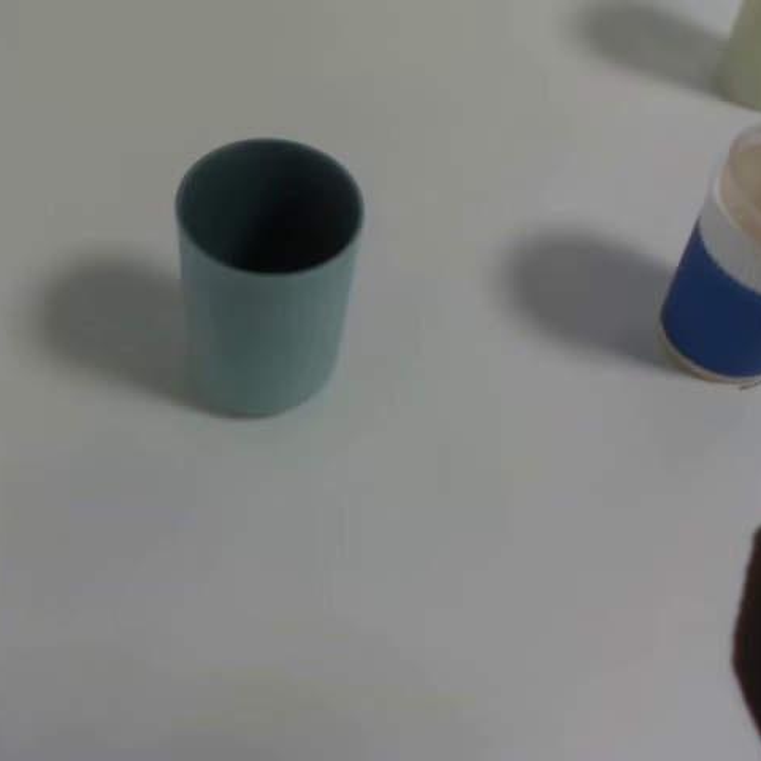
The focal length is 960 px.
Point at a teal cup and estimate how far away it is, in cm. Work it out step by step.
Pixel: (270, 213)
Opposite edges: (269, 140), (269, 414)
Span in the image = 414 - 140 = 274 px
True span ≈ 10.8 cm
Depth = focal length * true span / span in the image = 960 * 10.8 / 274 = 37.8 cm
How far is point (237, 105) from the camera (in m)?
0.522
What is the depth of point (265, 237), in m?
0.388
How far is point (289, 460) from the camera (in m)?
0.381
